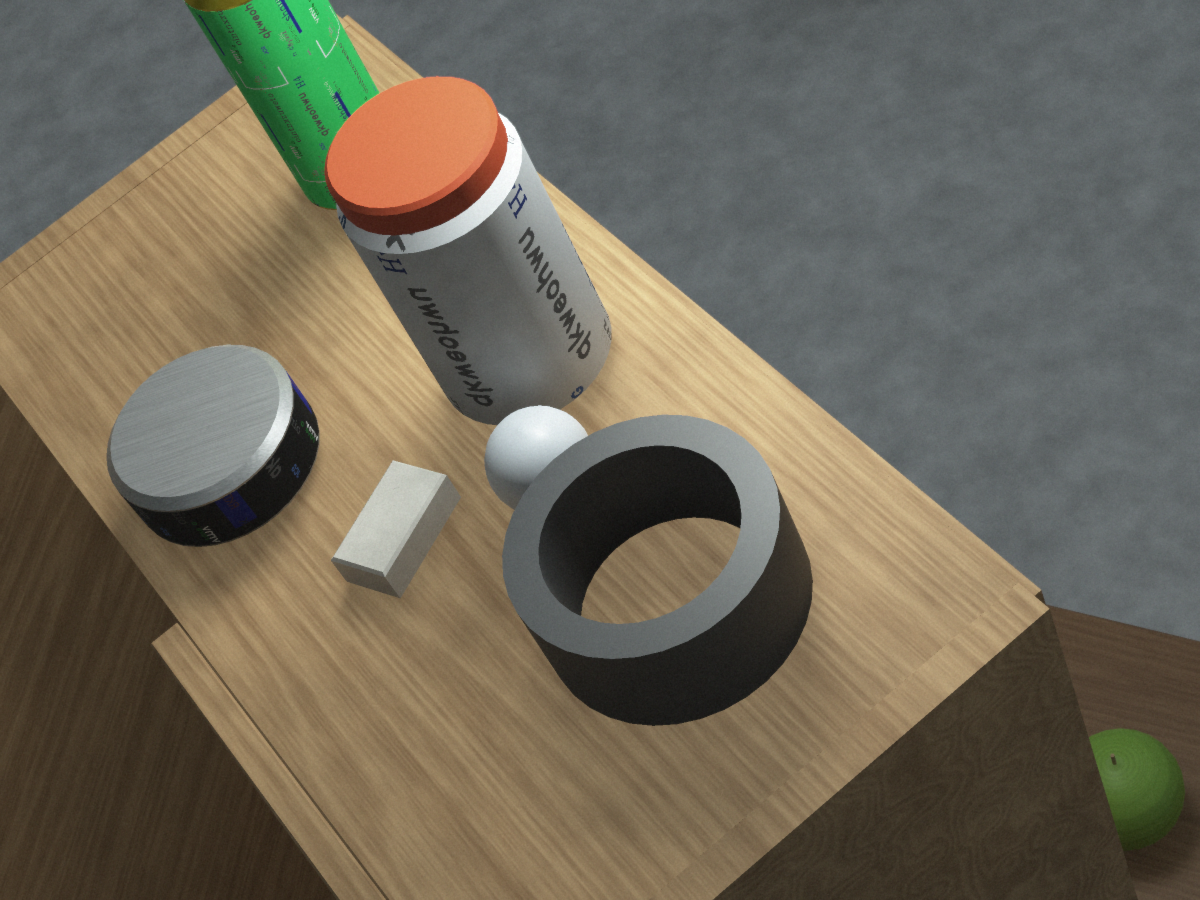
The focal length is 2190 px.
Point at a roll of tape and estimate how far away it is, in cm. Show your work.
Location: (630, 500)
Edges: (590, 434), (726, 707)
Apparent size = √((726 - 590)² + (707 - 434)²) = 305 px
Actual size ≈ 11.4 cm
Depth = focal length · actual size / apparent size = 2190 · 11.4 / 305 = 81.9 cm
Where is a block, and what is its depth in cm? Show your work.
Location: (396, 529)
Edges: (361, 585), (430, 471)
Apparent size = √((430 - 361)² + (585 - 471)²) = 133 px
Actual size ≈ 5.3 cm
Depth = focal length · actual size / apparent size = 2190 · 5.3 / 133 = 87.3 cm
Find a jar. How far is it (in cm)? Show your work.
Location: (468, 248)
Edges: (385, 90), (542, 405)
Apparent size = √((542 - 385)² + (405 - 90)²) = 352 px
Actual size ≈ 14.0 cm
Depth = focal length · actual size / apparent size = 2190 · 14.0 / 352 = 87.1 cm
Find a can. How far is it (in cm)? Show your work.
Location: (213, 445)
Edges: (132, 506), (295, 384)
Apparent size = √((295 - 132)² + (506 - 384)²) = 204 px
Actual size ≈ 8.3 cm
Depth = focal length · actual size / apparent size = 2190 · 8.3 / 204 = 89.1 cm
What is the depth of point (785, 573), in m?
0.770
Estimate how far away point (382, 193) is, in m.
0.798
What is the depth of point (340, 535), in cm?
88.9
